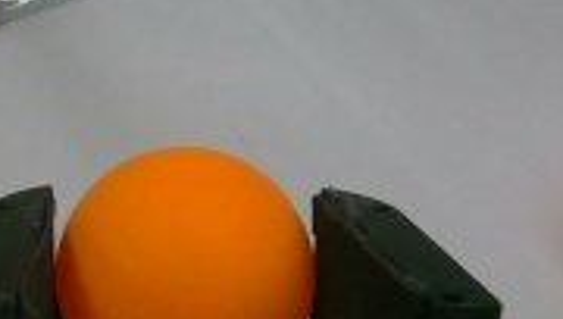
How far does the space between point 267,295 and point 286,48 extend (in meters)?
0.128

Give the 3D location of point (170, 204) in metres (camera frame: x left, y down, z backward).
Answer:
(0.013, 0.005, -0.078)

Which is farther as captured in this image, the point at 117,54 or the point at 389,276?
the point at 117,54

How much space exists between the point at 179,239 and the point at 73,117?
0.332 ft

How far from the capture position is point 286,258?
8.3 centimetres

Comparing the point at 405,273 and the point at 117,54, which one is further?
the point at 117,54

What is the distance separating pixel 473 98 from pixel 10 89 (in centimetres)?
12.5

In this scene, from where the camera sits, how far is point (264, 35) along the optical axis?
0.652ft

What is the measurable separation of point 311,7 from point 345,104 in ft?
0.123

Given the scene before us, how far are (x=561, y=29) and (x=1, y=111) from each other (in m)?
0.167

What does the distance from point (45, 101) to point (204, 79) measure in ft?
0.141

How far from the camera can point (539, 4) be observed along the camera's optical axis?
0.768 feet

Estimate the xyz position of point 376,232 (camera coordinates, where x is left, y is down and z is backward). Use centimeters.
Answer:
(-1.1, 0.9, -8.5)

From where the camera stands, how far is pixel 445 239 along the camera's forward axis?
0.563ft

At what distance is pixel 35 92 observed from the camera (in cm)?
16.8

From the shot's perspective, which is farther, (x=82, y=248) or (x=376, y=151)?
(x=376, y=151)

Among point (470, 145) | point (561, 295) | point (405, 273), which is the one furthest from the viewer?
point (470, 145)

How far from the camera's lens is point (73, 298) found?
8.0cm

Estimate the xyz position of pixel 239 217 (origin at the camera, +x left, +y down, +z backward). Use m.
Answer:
(0.005, 0.007, -0.079)

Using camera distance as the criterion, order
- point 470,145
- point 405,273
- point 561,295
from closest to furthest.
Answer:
point 405,273
point 561,295
point 470,145

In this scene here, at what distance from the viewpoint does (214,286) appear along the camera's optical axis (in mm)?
76

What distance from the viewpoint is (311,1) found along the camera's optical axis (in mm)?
212

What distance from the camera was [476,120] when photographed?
0.649ft
